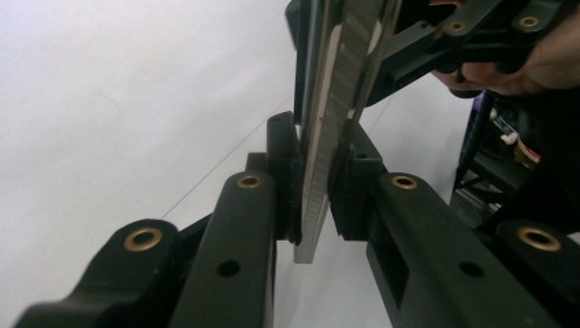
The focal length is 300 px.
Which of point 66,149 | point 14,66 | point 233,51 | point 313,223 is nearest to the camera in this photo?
point 313,223

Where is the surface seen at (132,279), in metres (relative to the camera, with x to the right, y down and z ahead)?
(-0.028, 0.021, 0.052)

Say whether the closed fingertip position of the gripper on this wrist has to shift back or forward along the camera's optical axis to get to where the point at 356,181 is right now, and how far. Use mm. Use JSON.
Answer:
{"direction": "back", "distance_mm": 22}

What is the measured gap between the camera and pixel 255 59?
1.084 feet

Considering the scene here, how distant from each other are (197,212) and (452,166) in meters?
0.290

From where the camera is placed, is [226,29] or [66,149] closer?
[66,149]

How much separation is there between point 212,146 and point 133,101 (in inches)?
3.01

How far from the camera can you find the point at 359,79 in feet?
0.215

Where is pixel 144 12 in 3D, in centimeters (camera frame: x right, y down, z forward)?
(-15.4, -16.0, 31.1)

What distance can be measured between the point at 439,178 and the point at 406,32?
248 mm

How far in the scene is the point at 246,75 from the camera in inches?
12.29

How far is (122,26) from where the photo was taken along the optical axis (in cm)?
29.0

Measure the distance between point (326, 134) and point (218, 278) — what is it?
0.144ft

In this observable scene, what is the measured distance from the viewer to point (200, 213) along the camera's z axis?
0.215m

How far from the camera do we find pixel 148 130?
0.780 ft

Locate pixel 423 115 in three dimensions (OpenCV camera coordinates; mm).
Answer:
(172, -63, 383)

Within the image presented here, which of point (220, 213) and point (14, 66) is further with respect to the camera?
point (14, 66)

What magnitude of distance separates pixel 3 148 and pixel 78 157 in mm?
43

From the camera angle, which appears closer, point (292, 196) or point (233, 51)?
point (292, 196)

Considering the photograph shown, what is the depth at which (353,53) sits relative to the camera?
0.199ft

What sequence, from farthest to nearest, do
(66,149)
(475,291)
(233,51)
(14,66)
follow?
(233,51) → (14,66) → (66,149) → (475,291)

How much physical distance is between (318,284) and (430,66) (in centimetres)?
16.3

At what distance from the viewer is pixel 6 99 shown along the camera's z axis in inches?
8.39

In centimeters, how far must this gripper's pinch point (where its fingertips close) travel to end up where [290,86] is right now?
23.2

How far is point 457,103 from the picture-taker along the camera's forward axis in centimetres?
43.0

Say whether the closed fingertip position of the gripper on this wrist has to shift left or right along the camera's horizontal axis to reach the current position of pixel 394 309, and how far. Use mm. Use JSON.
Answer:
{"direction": "right", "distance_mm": 20}

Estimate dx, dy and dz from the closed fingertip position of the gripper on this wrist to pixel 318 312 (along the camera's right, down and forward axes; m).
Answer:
(0.015, 0.108, 0.098)
